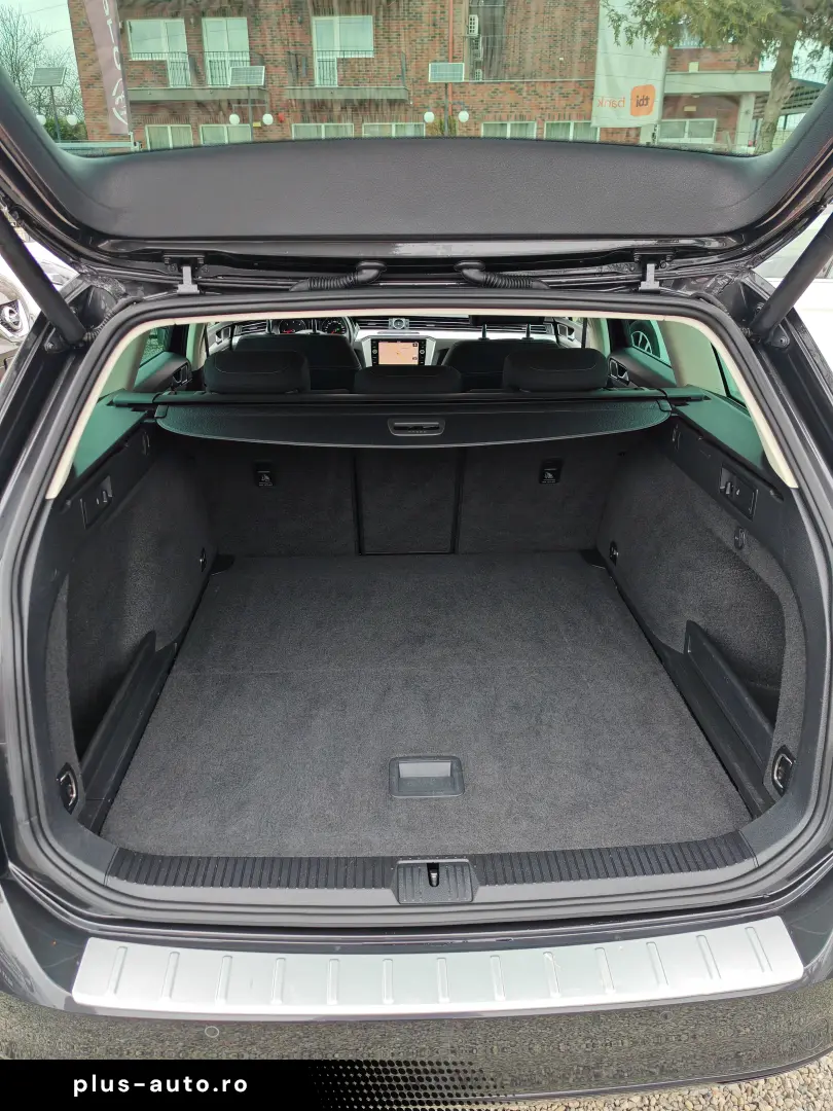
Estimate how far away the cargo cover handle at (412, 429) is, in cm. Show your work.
Opposite edges: (387, 427), (444, 428)
Real span: about 12.0 cm
Span in the image = sqrt((444 - 387)^2 + (428 - 427)^2) = 57 px
Focal length: about 830 px
Distance from the camera = focal length * real span / span in the image = 830 * 12.0 / 57 = 174.7 cm
